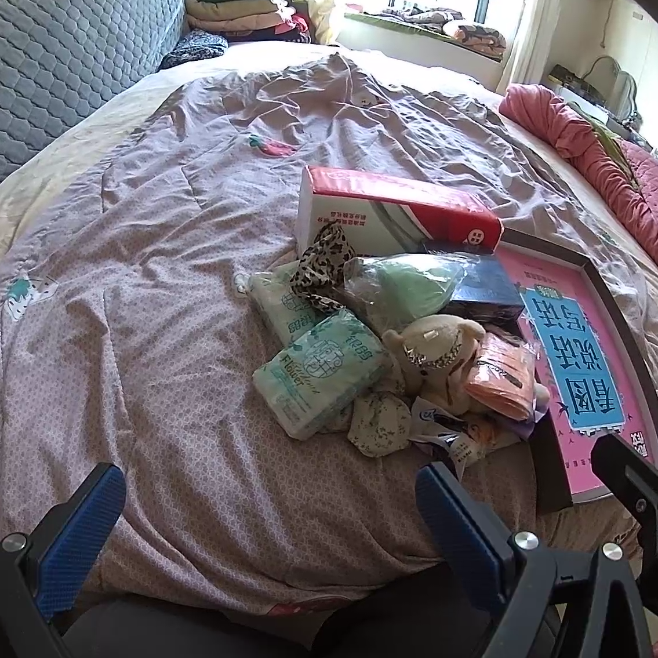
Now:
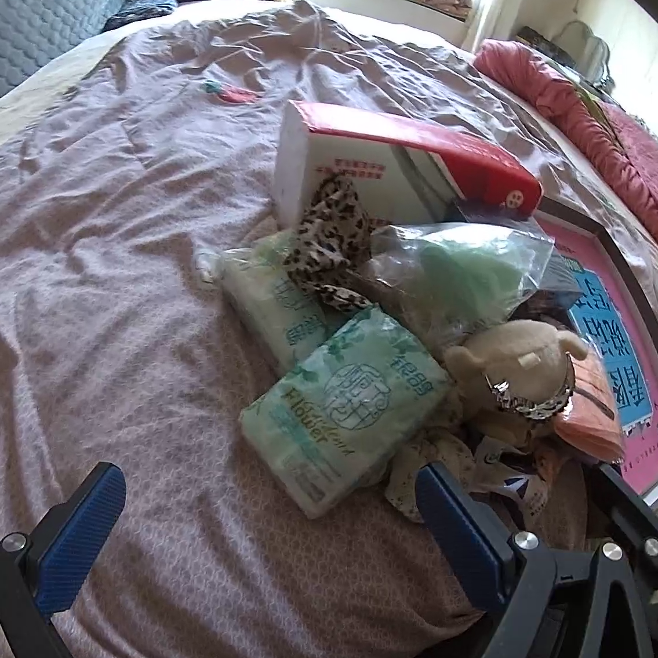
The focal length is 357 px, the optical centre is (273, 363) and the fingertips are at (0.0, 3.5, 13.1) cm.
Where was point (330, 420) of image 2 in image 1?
[306, 372]
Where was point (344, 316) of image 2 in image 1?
[325, 315]
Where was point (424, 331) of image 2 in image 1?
[381, 328]
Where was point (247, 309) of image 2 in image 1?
[265, 310]
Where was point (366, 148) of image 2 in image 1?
[353, 203]
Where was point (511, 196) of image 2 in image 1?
[472, 235]
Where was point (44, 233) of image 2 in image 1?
[124, 250]
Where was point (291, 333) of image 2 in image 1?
[291, 325]
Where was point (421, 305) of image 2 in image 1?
[379, 311]
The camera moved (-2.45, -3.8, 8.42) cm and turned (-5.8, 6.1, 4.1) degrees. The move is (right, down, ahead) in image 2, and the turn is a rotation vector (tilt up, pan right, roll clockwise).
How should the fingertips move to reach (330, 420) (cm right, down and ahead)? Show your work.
Same point in image 1: (306, 372)
Lens distortion: small
With the camera's turn undone = (306, 372) rotated by (5.8, -6.1, -4.1) degrees = (267, 335)
Parallax in y = 335 − 420 = -85 px
Pixels from centre = 335 − 363 = -28 px
Depth = (focal length × move down − pixels from centre × move ahead) ÷ parallax = (357 × (-3.8) − (-28) × 8.42) ÷ (-85) = (-1356.6 − (-235.76)) ÷ (-85) = -1120.84 ÷ (-85) = 13.2 cm
Right of the camera = (x − centre x) × depth ÷ focal length = (330 − 273) × 13.2 ÷ 357 = 2.1 cm
Down from the camera = (y − centre y) × depth ÷ focal length = (420 − 363) × 13.2 ÷ 357 = 2.1 cm
Offset = (right, down, depth) − fingertips = (2.1, 2.1, 13.2) − (0.0, 3.5, 13.1) = (2.1, -1.4, 0.1) cm
Is that point where the fingertips would close? maybe
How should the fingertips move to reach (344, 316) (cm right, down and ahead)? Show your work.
Same point in image 1: (325, 315)
Lens distortion: small
With the camera's turn undone = (325, 315) rotated by (5.8, -6.1, -4.1) degrees = (282, 276)
Parallax in x = 282 − 344 = -62 px
Pixels from centre = 282 − 273 = 9 px
Depth = (focal length × move right − pixels from centre × move ahead) ÷ parallax = (357 × (-2.45) − 9 × 8.42) ÷ (-62) = (-874.65 − 75.78) ÷ (-62) = -950.43 ÷ (-62) = 15.3 cm
Right of the camera = (x − centre x) × depth ÷ focal length = (344 − 273) × 15.3 ÷ 357 = 3.0 cm
Down from the camera = (y − centre y) × depth ÷ focal length = (316 − 363) × 15.3 ÷ 357 = -2.0 cm
Offset = (right, down, depth) − fingertips = (3.0, -2.0, 15.3) − (0.0, 3.5, 13.1) = (3.0, -5.5, 2.2) cm
Is that point where the fingertips would close? no
